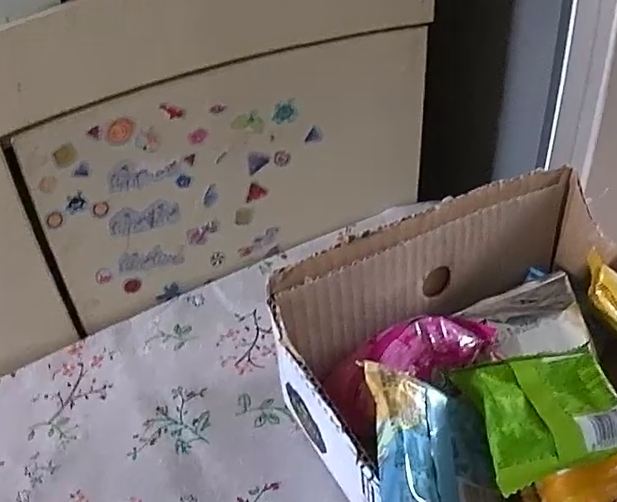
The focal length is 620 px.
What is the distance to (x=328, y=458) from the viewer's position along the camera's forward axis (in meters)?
0.278

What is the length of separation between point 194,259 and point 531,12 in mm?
289

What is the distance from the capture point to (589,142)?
373mm

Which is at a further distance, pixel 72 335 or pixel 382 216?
pixel 382 216

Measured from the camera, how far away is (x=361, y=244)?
28.5cm

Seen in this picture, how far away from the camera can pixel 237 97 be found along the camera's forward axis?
352mm

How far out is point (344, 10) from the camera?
350 mm

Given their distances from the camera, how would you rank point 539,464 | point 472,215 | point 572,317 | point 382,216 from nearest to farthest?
1. point 539,464
2. point 572,317
3. point 472,215
4. point 382,216

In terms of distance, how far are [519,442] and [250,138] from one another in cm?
24.5

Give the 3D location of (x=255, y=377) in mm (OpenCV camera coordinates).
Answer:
(-30, 70, 343)

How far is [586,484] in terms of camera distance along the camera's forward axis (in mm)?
193

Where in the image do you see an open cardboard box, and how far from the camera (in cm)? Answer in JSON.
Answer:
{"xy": [424, 240], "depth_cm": 30.3}

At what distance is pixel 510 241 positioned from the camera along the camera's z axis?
0.337 metres

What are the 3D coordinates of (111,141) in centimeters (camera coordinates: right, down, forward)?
(-10.8, -6.3, 33.0)

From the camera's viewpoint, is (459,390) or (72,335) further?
(72,335)

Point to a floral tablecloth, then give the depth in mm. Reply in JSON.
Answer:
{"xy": [108, 439], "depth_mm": 316}

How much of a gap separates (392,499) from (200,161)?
0.243 m

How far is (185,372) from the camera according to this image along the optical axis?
35.2 cm

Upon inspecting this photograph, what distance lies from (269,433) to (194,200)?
5.91 inches
